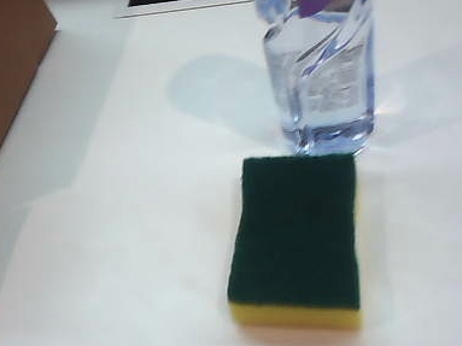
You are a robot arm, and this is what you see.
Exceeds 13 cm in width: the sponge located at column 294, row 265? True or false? False
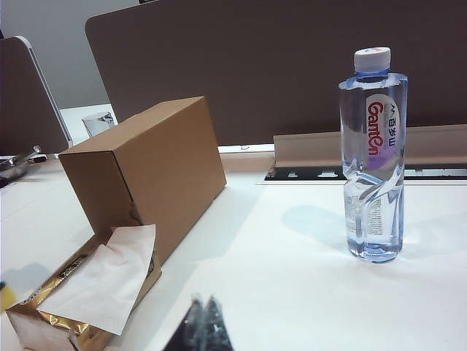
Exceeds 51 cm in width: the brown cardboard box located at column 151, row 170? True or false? False
